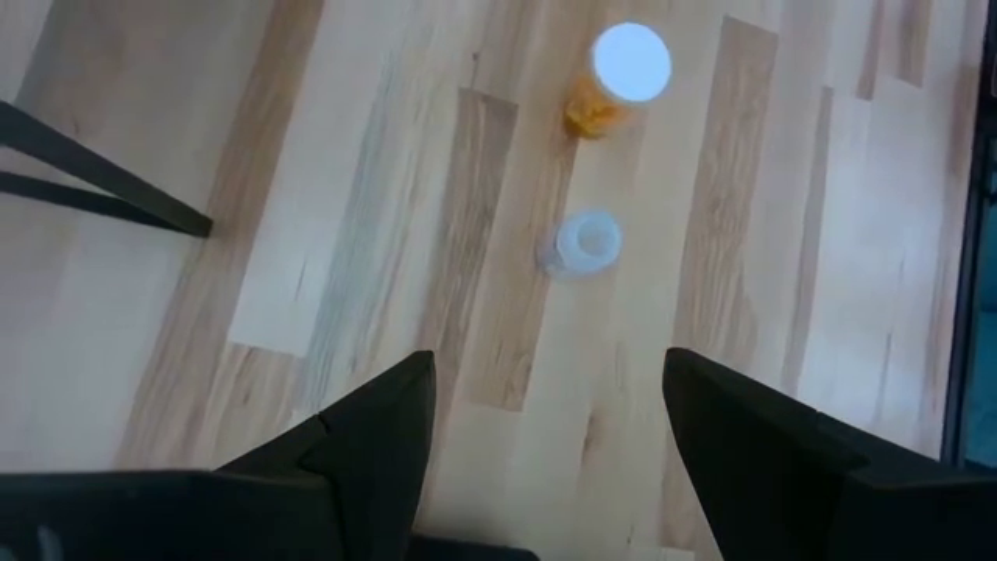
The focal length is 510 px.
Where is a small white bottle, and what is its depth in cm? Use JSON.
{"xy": [580, 251], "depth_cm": 26.4}
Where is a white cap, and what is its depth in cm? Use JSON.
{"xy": [631, 59], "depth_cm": 27.3}
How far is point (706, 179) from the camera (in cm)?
35.1
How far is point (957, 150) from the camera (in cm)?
39.9
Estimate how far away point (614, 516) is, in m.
0.318
